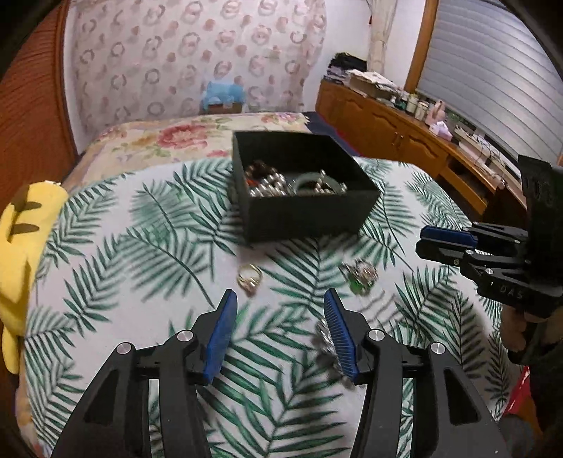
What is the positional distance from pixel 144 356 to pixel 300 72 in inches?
89.95

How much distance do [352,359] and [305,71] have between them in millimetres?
2307

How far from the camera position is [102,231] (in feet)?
0.58

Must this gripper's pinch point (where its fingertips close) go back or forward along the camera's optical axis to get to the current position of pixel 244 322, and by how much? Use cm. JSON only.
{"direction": "forward", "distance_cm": 2.0}

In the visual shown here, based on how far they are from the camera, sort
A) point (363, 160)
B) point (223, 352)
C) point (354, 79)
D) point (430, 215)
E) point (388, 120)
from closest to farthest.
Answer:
point (223, 352)
point (430, 215)
point (363, 160)
point (388, 120)
point (354, 79)

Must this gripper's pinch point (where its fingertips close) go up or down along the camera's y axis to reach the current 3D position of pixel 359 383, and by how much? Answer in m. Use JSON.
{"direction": "down", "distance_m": 0.018}

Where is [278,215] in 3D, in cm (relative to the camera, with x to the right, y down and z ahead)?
(-0.3, -2.0, 17.6)

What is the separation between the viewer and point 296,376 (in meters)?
0.13

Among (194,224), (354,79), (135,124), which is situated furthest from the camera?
(354,79)

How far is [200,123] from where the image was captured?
40.73 inches

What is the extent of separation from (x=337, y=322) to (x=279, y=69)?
7.142 ft

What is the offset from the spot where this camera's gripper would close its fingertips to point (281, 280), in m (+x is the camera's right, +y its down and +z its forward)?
(0.000, -0.001, 0.048)

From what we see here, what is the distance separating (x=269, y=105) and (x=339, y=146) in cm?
197.2

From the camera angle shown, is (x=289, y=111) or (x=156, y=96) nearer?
(x=156, y=96)

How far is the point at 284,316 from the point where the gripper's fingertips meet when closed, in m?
0.04

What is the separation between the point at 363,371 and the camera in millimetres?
62

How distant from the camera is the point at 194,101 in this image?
153.7cm

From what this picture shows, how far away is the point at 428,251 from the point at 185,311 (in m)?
0.20

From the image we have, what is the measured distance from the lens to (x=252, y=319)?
15.3 cm

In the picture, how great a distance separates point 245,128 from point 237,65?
1.05m

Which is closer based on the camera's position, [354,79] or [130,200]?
[130,200]

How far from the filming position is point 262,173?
10.12 inches

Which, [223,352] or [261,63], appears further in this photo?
[261,63]

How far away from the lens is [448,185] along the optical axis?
1.03 meters

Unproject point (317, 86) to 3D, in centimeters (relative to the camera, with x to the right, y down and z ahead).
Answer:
(37.8, -159.3, 181.7)

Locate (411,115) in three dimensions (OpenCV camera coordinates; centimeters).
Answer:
(104.4, -100.0, 129.5)

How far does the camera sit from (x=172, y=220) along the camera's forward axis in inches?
7.94
